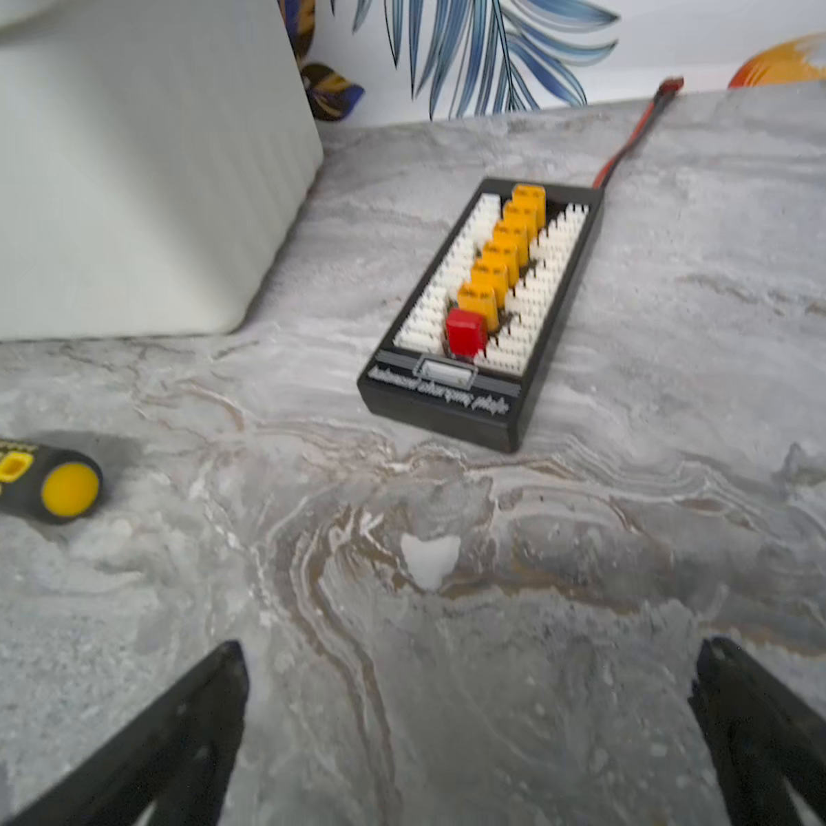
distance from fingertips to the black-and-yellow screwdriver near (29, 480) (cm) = 17.6
